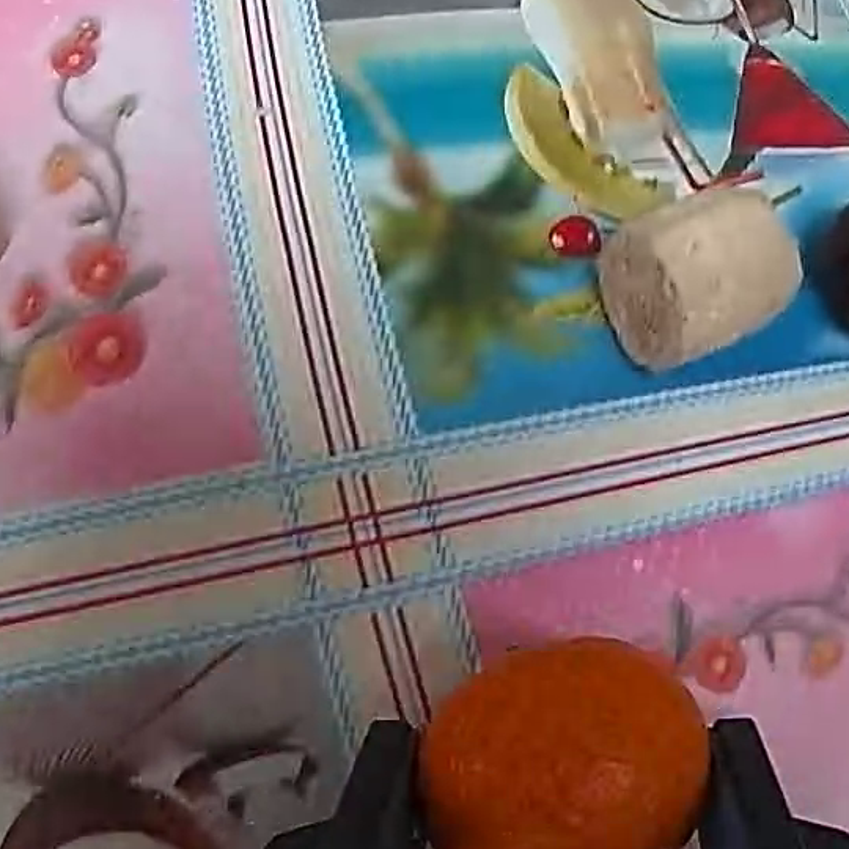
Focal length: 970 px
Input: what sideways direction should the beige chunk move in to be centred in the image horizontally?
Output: Left
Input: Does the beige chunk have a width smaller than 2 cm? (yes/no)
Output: No
